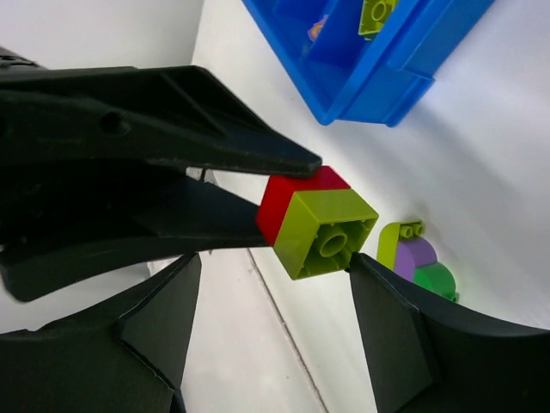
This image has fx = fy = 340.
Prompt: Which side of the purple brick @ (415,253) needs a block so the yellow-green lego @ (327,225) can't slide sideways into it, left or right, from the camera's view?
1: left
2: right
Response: 1: left

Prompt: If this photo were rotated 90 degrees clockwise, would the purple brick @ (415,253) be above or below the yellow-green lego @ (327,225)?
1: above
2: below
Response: 2: below

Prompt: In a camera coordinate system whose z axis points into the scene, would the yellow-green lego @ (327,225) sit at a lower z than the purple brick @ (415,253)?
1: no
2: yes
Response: 2: yes

